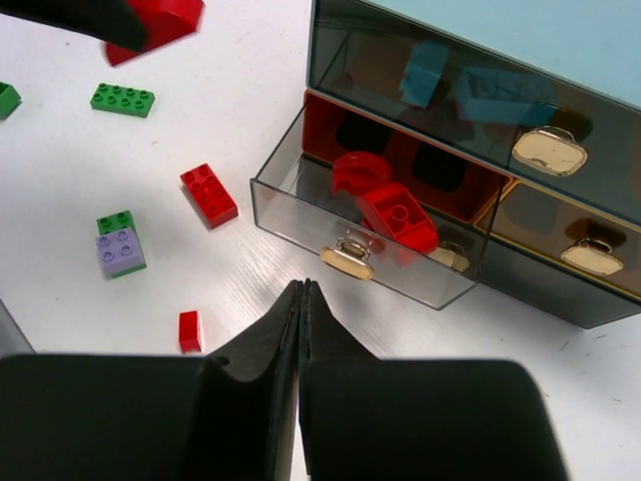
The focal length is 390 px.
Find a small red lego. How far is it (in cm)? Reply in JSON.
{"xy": [359, 172], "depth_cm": 31.7}
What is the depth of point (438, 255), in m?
0.364
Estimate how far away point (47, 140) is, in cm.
42.9
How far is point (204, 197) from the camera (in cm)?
39.4
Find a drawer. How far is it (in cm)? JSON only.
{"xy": [559, 135], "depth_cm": 22.2}
